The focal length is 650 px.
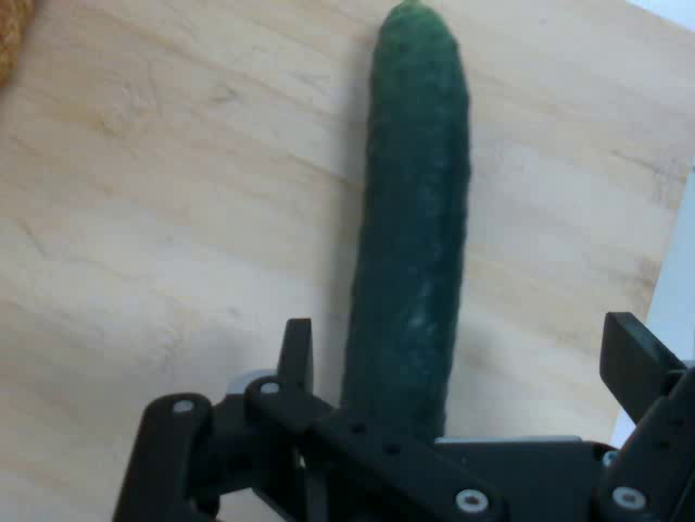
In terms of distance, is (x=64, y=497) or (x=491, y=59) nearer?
(x=64, y=497)

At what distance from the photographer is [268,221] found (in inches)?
10.04

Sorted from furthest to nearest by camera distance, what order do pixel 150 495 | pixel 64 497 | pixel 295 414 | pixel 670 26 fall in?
pixel 670 26
pixel 64 497
pixel 295 414
pixel 150 495

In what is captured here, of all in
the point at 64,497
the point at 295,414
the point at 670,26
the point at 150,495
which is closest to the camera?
the point at 150,495

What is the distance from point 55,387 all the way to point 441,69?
17.5 centimetres

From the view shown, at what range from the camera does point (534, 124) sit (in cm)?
28.4

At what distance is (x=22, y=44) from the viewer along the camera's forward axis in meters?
0.267

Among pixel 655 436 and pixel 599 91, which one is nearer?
pixel 655 436

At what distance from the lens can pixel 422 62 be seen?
0.238m

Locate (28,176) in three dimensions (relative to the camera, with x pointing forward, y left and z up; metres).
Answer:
(0.249, 0.120, 0.031)

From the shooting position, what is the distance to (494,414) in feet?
0.795

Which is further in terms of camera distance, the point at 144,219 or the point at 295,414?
the point at 144,219

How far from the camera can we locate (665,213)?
0.910 ft

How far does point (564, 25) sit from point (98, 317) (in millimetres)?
238

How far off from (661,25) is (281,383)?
0.269 m

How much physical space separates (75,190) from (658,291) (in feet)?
0.764

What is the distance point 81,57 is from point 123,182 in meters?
0.060

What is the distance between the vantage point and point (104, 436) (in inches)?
8.80

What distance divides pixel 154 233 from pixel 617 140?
0.197 metres

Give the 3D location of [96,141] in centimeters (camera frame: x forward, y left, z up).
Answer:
(25.7, 9.8, 4.6)

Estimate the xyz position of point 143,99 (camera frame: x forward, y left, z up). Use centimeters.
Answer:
(26.6, 8.2, 6.5)

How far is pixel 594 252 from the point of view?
10.52 inches

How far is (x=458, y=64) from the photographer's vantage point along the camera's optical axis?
9.72 inches
